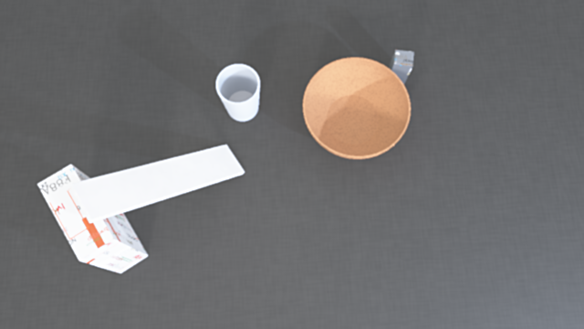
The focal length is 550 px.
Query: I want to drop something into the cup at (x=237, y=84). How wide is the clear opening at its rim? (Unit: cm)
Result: ~4.7 centimetres.
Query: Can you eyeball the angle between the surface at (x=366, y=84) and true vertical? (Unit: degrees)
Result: ~45 degrees.
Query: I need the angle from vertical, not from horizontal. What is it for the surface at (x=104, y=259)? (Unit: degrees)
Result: ~0 degrees.
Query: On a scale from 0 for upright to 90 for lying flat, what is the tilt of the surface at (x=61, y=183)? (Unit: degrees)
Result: ~90 degrees.
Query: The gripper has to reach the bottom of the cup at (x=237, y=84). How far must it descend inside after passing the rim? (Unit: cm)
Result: ~6.1 centimetres.
